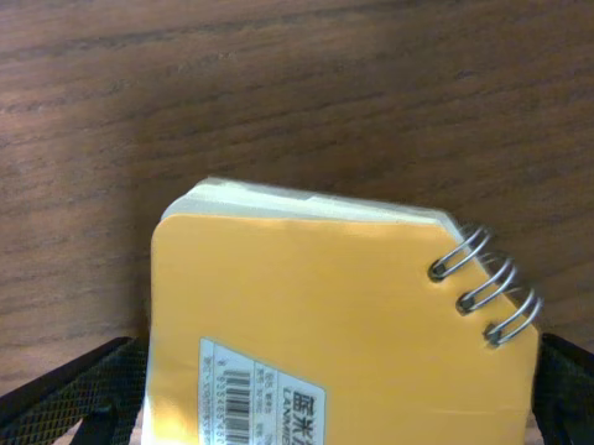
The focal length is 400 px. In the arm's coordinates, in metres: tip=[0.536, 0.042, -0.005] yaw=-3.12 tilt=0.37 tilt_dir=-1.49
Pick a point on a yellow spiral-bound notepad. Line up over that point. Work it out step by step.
Yellow spiral-bound notepad: pixel (326, 323)
Spot straight below the gripper: (332, 367)
Error right in the image ≈ -0.001 m
Error up in the image ≈ 0.016 m
Image right, in the arm's axes = (cos(yaw), sin(yaw)) = (cos(-3.12), sin(-3.12)) = (-1.000, -0.022)
Image up, in the arm's axes = (-sin(yaw), cos(yaw)) = (0.022, -1.000)
Move = error right * image right + error up * image up = -0.001 * (-1.000, -0.022) + 0.016 * (0.022, -1.000) = (0.001, -0.016) m
Target = tip + move = (0.536, 0.042) + (0.001, -0.016) = (0.537, 0.026) m
Distance to move = sqrt(0.001^2 + (-0.016)^2) = 0.016 m
Lined up before the move (within 0.02 m)? 0.016 < 0.02, so yes
